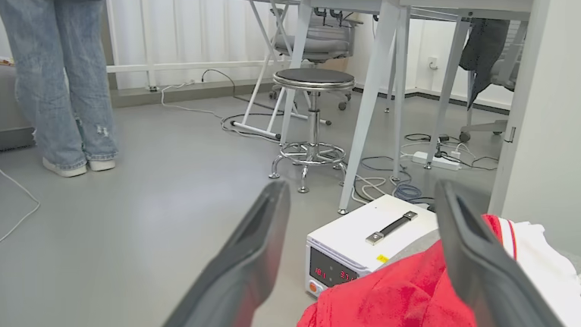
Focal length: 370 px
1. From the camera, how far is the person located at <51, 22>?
1363 mm.
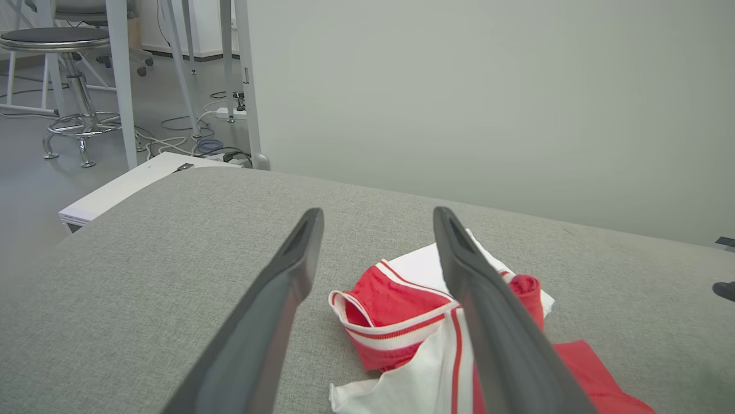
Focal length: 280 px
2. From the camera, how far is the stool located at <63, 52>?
844 mm.
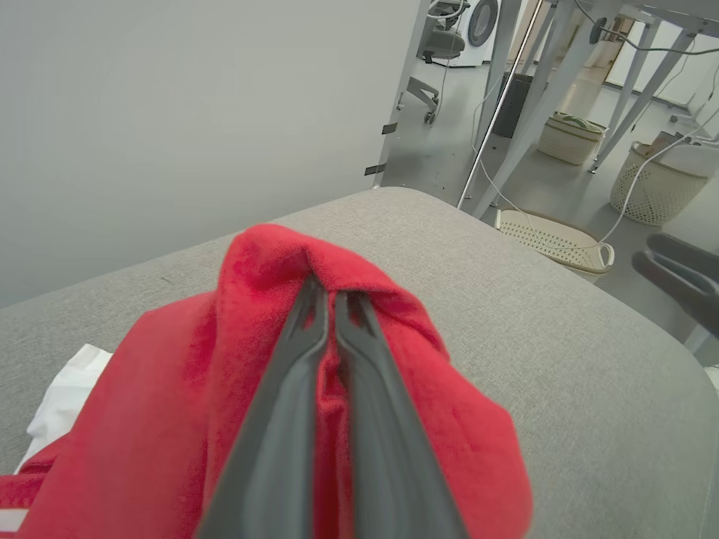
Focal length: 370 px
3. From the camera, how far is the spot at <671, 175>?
1919 mm.
